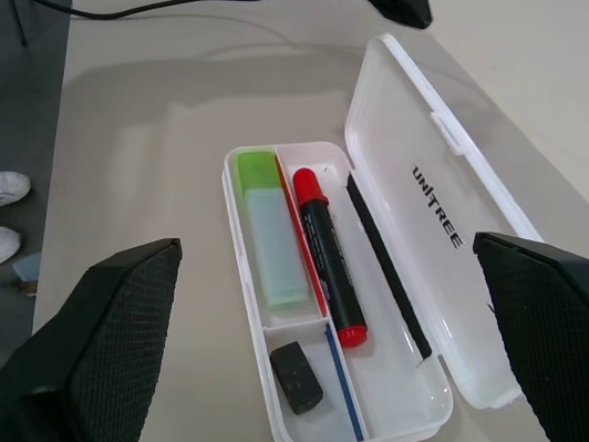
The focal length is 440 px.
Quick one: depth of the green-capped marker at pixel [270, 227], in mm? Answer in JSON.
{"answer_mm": 275}
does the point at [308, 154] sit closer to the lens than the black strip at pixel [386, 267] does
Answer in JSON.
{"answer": false}
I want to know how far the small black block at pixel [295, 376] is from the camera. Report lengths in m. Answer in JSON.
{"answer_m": 0.215}
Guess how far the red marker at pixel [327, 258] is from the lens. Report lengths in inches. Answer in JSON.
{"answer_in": 10.1}
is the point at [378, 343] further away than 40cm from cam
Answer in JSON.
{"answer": false}
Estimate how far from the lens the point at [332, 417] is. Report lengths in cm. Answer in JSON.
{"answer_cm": 21.1}
